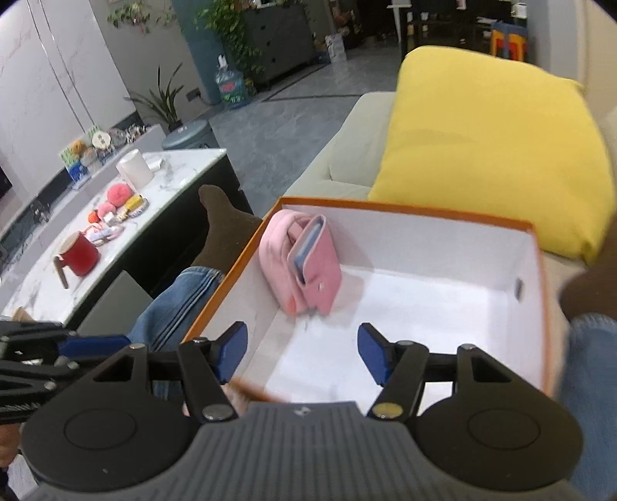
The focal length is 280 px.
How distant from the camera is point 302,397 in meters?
0.292

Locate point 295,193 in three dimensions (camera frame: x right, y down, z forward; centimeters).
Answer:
(-2.1, -14.4, 61.2)

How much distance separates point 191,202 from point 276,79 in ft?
9.421

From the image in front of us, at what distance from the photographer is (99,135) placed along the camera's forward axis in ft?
5.353

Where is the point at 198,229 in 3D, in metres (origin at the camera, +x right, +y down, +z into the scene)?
(-0.322, -0.094, 0.828)

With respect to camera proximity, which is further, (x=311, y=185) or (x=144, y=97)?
(x=144, y=97)

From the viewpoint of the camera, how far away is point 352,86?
219.3 cm

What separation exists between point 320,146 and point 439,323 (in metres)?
1.410

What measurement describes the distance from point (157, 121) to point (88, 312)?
2.072m

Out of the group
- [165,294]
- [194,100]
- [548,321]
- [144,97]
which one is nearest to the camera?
[548,321]

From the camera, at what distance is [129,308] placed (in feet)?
2.227

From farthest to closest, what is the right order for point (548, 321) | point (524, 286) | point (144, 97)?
point (144, 97) → point (524, 286) → point (548, 321)

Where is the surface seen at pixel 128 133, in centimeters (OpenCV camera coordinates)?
(-139.1, -99.8, 181.1)

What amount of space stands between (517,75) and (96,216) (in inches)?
44.62

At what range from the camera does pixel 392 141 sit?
428mm

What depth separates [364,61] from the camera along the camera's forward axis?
9.327 feet

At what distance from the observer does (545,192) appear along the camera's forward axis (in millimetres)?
288

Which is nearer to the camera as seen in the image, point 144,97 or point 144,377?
point 144,377

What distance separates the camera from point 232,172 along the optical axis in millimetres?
891

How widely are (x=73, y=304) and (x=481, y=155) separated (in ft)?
2.900

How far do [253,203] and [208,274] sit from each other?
0.949 meters

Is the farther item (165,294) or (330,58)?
(330,58)

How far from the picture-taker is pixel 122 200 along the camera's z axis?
0.759m
